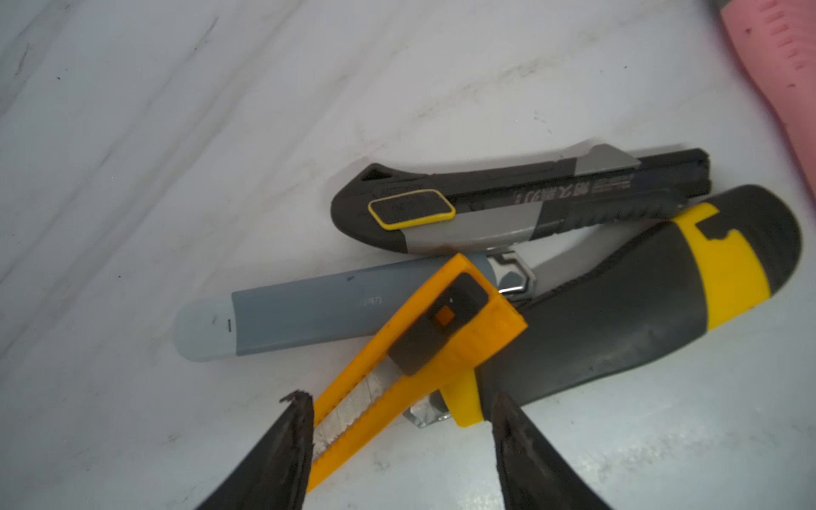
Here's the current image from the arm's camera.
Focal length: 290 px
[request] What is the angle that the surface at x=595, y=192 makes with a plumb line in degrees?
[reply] 78°.
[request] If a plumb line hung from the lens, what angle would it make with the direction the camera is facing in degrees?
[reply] 8°.
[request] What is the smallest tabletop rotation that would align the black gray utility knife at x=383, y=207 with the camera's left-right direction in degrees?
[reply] 3°.
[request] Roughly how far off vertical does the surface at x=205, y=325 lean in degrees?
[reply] 84°.
